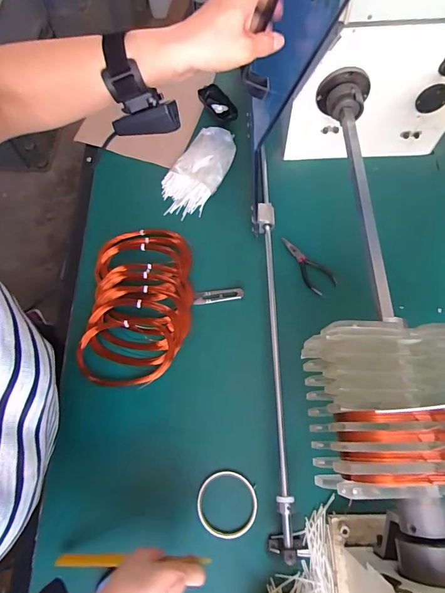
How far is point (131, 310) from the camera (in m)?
0.609
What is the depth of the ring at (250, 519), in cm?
51.9
